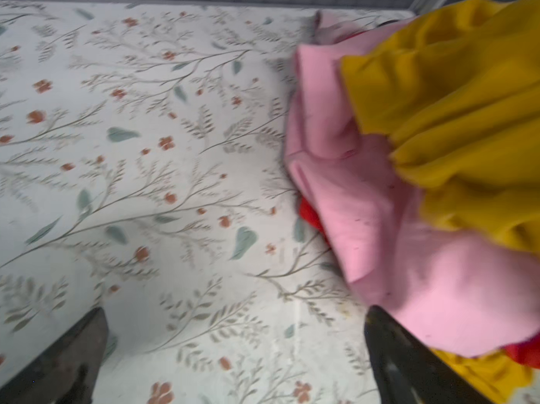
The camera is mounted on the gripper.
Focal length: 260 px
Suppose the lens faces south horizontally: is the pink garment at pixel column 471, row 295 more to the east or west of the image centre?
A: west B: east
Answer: A
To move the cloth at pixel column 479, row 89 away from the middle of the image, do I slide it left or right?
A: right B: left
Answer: A
